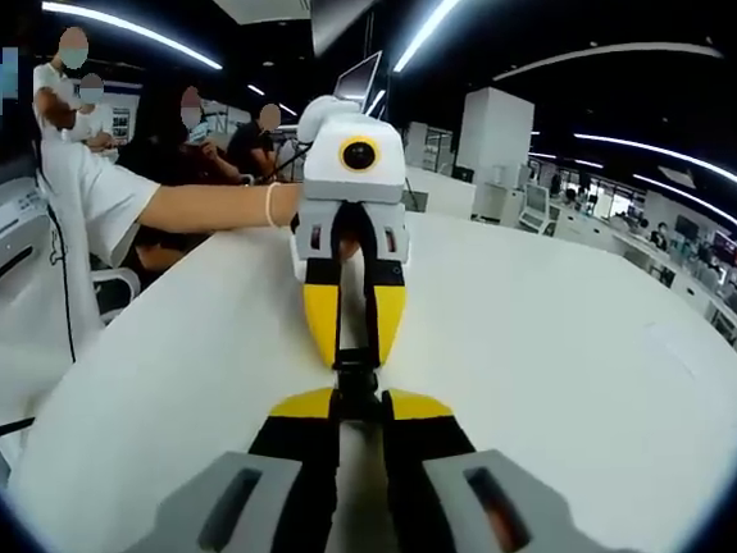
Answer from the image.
Depth ordering question: pixel column 260, row 252 in front of the point near column 356, row 379 relative to the camera? Return a boolean.
false

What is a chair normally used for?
It is used for sitting on.

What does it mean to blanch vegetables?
Boil briefly, then cool in ice water

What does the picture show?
Over a white table in a busy office, two grippers with yellow and black jaws meet tip to tip, one of them held by a person's outstretched arm.

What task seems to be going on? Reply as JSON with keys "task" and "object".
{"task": "bringing two gripper tips together, perhaps to hand over or hold something", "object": "small black item between the tips"}

